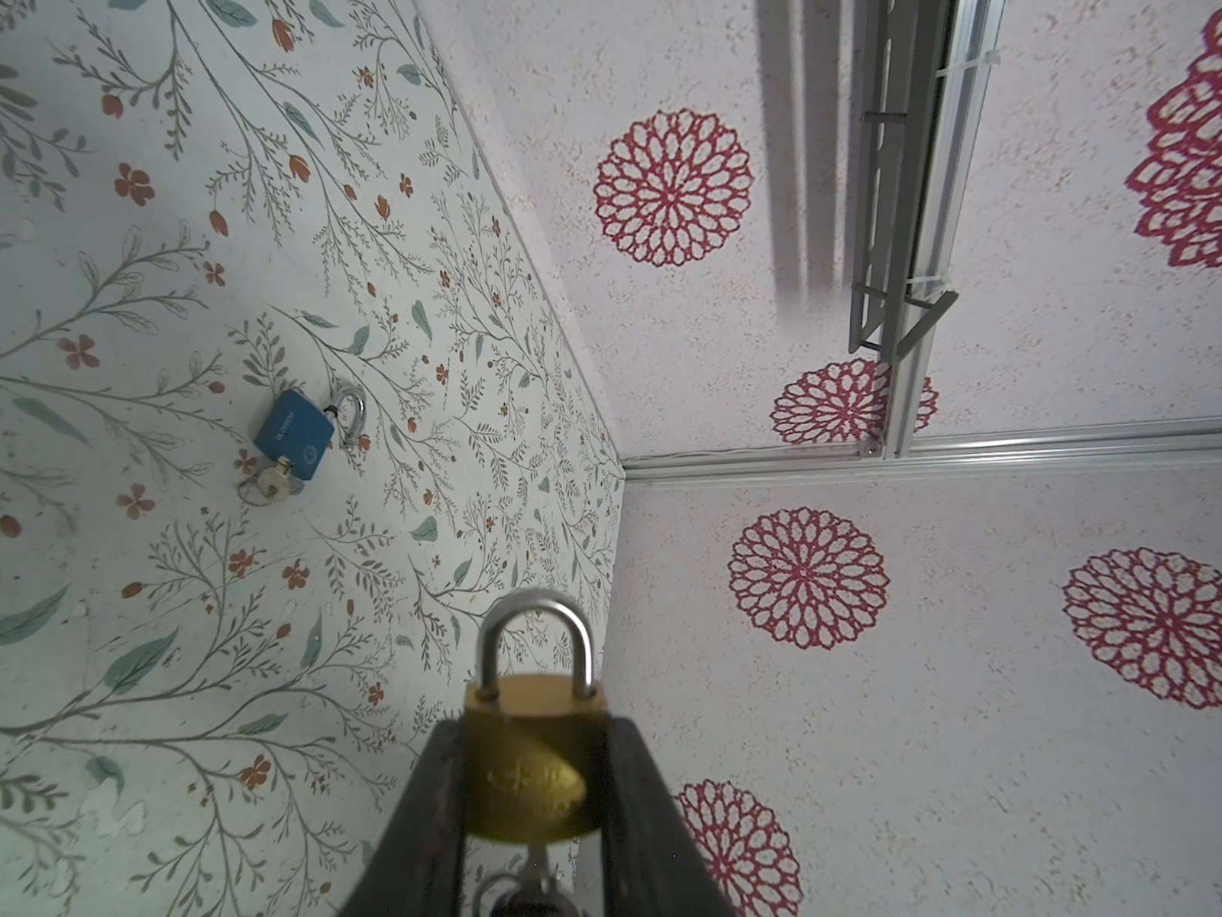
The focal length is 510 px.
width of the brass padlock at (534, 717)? 23 millimeters
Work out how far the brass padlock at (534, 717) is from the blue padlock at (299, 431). 255 millimeters
